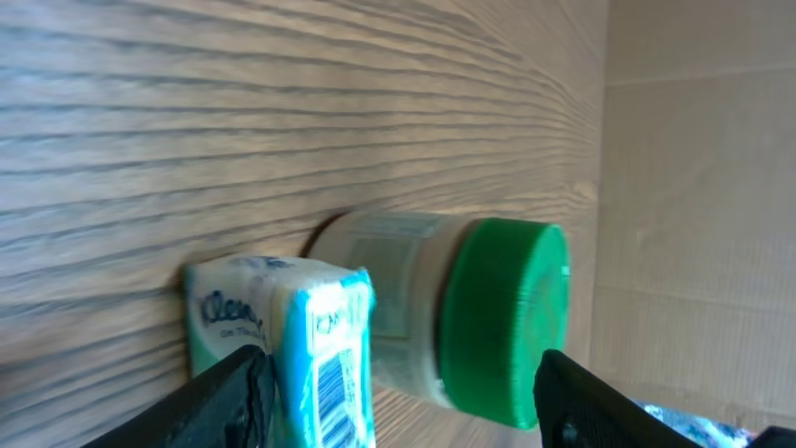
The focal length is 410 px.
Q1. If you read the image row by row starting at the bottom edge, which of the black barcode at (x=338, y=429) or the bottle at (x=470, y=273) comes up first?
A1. the black barcode

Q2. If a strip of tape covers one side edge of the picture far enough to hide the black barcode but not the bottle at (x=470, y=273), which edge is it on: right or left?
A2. left

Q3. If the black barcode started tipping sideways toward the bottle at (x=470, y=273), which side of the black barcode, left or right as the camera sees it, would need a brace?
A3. right

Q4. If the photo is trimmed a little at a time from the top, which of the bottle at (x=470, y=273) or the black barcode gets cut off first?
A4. the bottle

